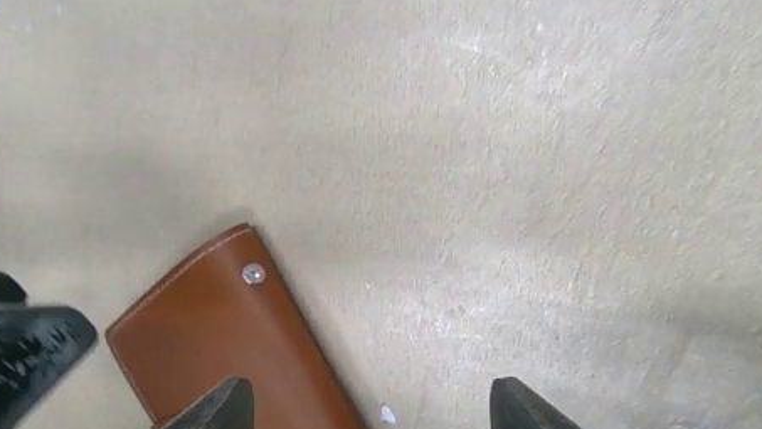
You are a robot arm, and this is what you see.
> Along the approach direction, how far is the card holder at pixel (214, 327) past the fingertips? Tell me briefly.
The card holder: 5.7 centimetres.
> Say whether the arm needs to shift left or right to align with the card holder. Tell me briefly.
The card holder? left.
